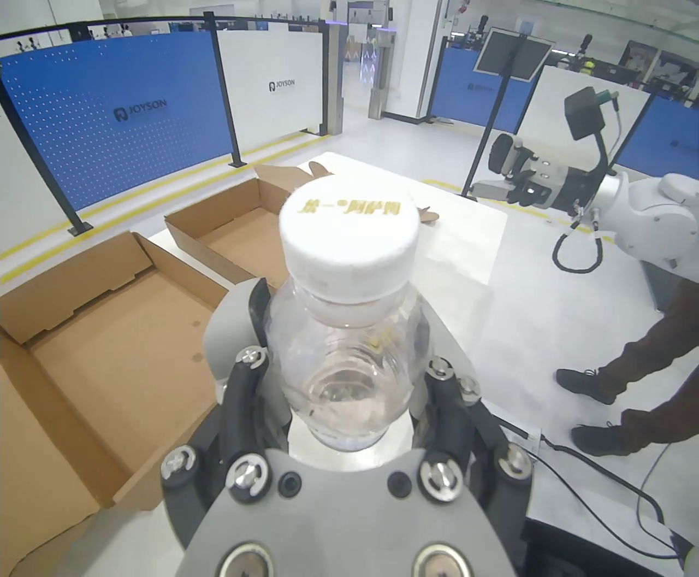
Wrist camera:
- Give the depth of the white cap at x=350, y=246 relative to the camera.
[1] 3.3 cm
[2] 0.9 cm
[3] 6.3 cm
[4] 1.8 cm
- 3
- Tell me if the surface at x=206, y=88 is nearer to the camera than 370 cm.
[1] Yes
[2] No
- 1
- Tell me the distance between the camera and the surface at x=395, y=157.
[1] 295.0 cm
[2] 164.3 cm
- 1
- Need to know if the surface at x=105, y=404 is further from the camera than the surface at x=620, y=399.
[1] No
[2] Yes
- 1
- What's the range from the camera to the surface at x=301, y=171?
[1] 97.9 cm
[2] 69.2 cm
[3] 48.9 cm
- 2
